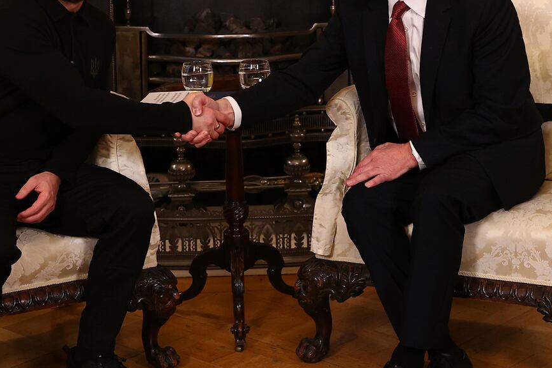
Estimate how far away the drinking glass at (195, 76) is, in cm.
278.7
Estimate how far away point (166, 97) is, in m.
2.730
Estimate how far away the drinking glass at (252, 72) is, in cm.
285.2
